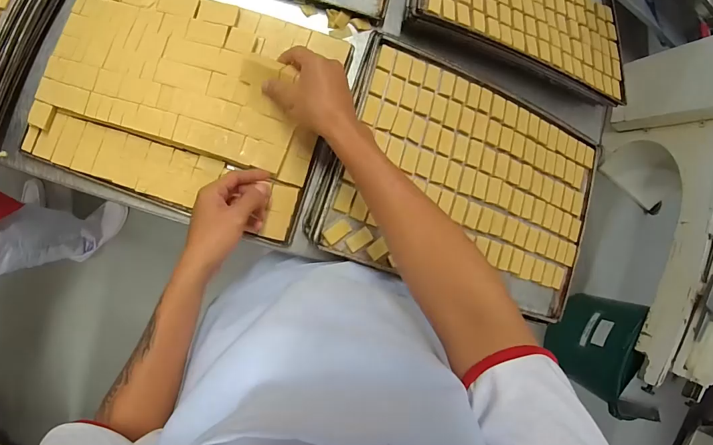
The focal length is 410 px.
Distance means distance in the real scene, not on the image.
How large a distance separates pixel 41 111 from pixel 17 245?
1.477ft

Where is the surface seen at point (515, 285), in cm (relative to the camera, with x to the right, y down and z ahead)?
(25.4, 10.0, 61.4)

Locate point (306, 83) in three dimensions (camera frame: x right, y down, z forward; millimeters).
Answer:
(-54, -157, 446)

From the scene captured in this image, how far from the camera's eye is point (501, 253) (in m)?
0.598

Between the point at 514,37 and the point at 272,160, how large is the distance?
42.7 cm

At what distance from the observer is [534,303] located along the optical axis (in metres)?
0.626

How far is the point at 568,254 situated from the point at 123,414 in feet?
2.229

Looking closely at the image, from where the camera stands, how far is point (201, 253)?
410mm

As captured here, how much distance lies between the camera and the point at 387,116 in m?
0.561

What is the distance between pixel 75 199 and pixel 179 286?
1130mm

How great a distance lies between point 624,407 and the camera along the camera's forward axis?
108.3 cm

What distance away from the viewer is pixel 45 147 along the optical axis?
17.97 inches

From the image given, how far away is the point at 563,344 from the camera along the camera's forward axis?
149.4cm

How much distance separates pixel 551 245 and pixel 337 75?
0.439m

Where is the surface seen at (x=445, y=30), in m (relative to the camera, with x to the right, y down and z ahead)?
(0.149, -0.295, 0.587)

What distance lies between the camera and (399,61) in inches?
22.15

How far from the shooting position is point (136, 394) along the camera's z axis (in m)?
0.346

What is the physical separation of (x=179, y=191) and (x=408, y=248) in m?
0.327
